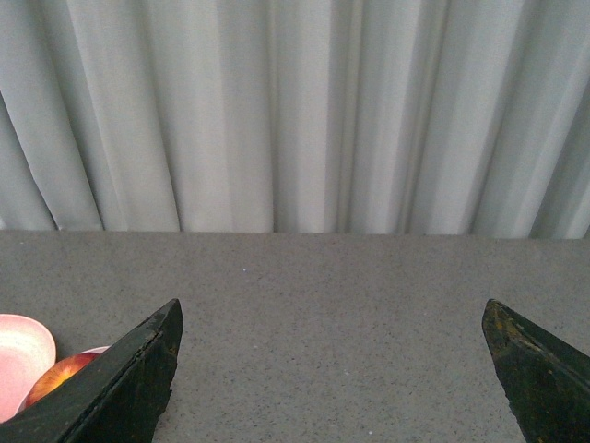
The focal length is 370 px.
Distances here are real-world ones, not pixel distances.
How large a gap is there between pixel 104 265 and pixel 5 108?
0.925 feet

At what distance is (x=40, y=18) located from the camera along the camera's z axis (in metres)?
0.516

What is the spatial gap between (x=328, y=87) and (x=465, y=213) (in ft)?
1.175

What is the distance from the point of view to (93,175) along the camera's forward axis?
0.638 metres

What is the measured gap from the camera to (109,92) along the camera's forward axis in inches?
21.14

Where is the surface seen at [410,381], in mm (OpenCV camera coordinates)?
(132, 179, 419)

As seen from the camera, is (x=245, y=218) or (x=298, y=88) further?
(x=245, y=218)

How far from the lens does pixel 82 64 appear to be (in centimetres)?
52.8

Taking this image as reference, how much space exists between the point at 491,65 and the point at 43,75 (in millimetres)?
672

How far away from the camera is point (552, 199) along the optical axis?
0.705 m

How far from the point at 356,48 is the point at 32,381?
24.64 inches

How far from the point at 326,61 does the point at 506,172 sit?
39.8 cm

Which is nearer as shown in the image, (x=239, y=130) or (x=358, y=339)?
(x=358, y=339)

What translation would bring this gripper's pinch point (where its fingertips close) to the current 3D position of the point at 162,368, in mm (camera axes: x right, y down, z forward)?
(-39, 11, -13)

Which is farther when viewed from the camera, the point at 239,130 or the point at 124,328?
the point at 239,130

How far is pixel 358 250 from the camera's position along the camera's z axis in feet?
2.121

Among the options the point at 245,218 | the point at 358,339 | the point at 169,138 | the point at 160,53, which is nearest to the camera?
the point at 358,339

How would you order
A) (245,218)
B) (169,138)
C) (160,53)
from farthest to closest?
(245,218) → (169,138) → (160,53)

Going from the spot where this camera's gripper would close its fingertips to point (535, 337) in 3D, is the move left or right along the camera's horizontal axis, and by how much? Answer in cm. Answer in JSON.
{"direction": "right", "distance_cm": 4.6}

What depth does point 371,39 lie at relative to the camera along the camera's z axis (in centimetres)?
57.2

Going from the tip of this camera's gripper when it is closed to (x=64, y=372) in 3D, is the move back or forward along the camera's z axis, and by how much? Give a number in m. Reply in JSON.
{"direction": "forward", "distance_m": 0.224}

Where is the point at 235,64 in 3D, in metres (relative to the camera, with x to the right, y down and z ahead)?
(-0.089, -0.239, 0.541)

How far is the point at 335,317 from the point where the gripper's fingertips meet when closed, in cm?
42.0

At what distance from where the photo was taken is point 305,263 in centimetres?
61.1

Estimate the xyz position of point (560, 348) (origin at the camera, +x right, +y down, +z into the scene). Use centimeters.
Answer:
(5.7, 2.6, 7.8)

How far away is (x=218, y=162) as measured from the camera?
0.624 metres

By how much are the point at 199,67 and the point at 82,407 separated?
1.839 ft
